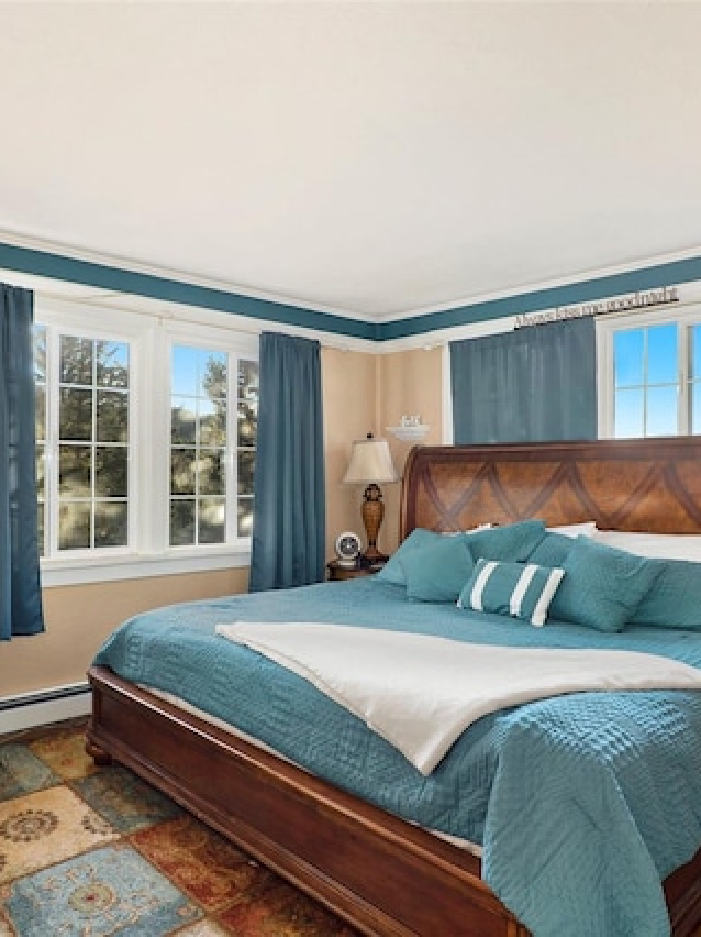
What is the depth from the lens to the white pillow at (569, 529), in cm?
367.8
